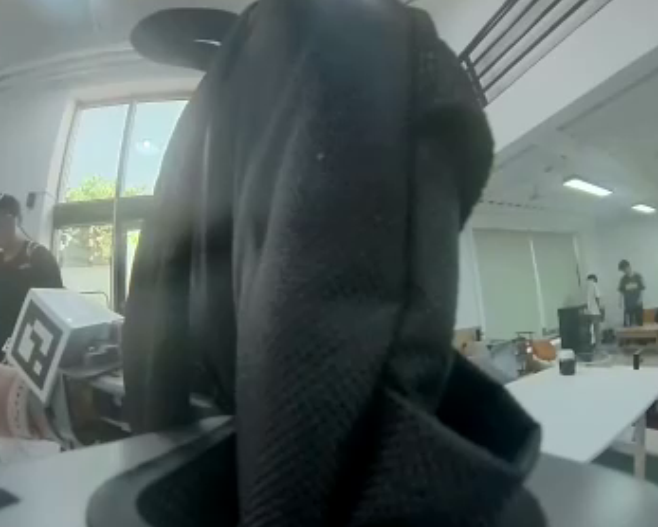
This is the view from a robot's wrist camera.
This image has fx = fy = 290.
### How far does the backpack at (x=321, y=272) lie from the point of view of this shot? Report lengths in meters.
Its depth is about 0.067 m.

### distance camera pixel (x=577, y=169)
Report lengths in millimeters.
Approximately 3036 mm.

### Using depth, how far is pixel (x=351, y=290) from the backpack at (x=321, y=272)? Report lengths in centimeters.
They're about 0.8 cm apart.

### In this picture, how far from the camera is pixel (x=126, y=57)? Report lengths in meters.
It's roughly 2.874 m from the lens.

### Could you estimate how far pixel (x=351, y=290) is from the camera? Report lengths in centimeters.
It's roughly 6.7 cm from the lens.

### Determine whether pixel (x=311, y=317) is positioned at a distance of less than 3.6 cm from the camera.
no

